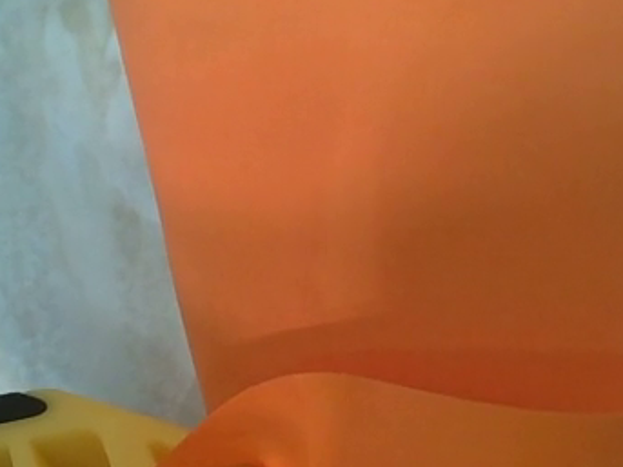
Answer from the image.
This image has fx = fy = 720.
Q: Estimate how far the spot at (324, 226) lies from the curled paper @ (493, 137) in the physical scene. Measure in m. No need to be exact.
A: 0.03 m.
Q: What's the depth of the curled paper @ (493, 137) in this frame?
[A] 0.30 m
[B] 0.19 m
[C] 0.12 m
[D] 0.07 m
A: D
Q: Range to the spot at (8, 357)?
[A] 0.18 m
[B] 0.26 m
A: A
Q: Work out how far the spot at (324, 226) is from the camera's viewpoint.
[A] 0.09 m
[B] 0.14 m
A: A
Q: Estimate the distance that separates the spot at (335, 44) and the spot at (507, 88).
[A] 0.02 m
[B] 0.04 m
A: A
Q: How far off is the spot at (507, 88) from whoever took this picture?
[A] 0.07 m
[B] 0.02 m
[C] 0.04 m
A: A
